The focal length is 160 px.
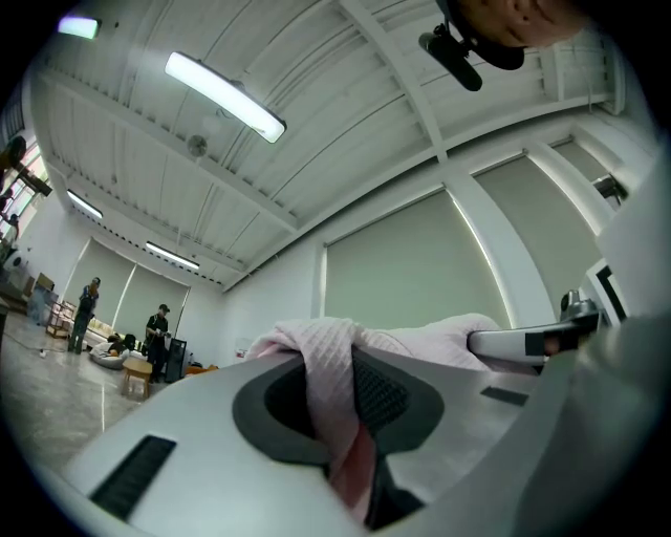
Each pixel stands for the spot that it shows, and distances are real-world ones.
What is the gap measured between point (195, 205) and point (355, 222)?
2.31 metres

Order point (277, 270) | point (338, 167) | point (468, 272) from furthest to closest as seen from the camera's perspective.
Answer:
point (277, 270) → point (338, 167) → point (468, 272)

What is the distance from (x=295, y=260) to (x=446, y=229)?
6.028 ft

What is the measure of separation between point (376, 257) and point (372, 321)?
2.028ft

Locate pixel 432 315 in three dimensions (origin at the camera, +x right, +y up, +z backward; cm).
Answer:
(71.3, -33.6, -100.0)

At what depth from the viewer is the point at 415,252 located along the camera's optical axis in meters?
1.27

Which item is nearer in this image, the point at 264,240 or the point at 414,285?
the point at 414,285

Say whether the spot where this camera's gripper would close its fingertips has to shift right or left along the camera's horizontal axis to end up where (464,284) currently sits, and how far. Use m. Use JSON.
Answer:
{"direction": "right", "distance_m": 0.921}

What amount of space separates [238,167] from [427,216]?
205.2 centimetres

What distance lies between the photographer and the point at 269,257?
2880mm

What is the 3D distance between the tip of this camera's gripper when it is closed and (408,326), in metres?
1.19

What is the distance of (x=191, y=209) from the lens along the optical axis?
6.038ft

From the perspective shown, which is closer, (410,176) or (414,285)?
(414,285)

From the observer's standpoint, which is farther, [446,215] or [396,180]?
[396,180]

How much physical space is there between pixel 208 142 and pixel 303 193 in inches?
48.63

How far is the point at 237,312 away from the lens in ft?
9.91

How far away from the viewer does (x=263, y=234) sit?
243.4 cm

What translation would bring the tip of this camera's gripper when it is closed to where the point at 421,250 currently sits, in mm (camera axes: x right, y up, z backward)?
(754, 210, -1134)

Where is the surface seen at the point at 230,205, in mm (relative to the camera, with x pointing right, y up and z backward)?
(-1417, 877, -1875)

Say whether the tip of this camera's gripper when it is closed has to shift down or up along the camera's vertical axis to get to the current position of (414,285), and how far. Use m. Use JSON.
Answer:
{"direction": "down", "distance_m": 0.086}

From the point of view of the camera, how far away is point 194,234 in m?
2.31

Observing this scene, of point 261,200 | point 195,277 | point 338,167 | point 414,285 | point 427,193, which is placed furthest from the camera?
point 195,277

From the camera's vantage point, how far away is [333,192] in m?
1.80

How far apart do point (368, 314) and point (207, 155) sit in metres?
2.37

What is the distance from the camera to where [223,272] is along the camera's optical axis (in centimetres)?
351.0

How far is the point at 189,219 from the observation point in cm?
201.0

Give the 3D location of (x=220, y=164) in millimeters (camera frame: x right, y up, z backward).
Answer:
(-1263, 1177, -1366)
